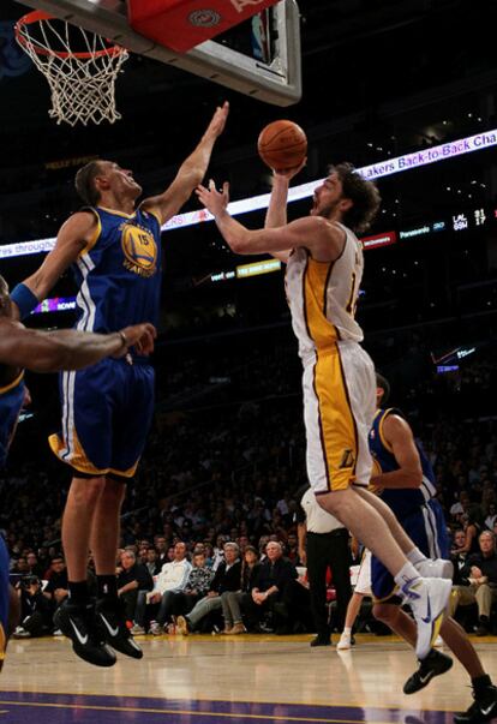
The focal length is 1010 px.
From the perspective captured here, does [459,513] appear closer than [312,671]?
No

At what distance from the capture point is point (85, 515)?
4.85 meters

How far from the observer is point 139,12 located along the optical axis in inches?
201

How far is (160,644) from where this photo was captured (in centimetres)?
1259

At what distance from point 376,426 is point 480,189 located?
22457 millimetres

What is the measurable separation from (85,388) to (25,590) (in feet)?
38.6

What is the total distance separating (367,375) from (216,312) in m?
30.6

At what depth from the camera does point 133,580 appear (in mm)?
14750

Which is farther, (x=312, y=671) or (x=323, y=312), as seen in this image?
(x=312, y=671)

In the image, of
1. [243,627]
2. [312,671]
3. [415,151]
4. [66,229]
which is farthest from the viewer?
[415,151]

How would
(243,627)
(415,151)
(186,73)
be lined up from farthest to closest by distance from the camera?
(186,73) > (415,151) > (243,627)

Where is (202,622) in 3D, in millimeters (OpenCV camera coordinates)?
(-653, 3683, 14344)

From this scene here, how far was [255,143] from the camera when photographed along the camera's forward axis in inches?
1229

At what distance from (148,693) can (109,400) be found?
9.37ft

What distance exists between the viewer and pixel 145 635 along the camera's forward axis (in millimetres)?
14570

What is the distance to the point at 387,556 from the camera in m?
4.64

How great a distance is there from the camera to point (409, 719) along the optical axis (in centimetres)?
504

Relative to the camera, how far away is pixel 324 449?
190 inches

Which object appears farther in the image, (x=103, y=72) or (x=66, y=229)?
(x=103, y=72)

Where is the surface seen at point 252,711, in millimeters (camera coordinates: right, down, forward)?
(23, 1937, 5625)

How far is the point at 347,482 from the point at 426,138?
87.3 ft

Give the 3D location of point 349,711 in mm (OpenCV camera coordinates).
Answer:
(546, 1880, 5461)

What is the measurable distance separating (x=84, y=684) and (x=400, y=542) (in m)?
3.70
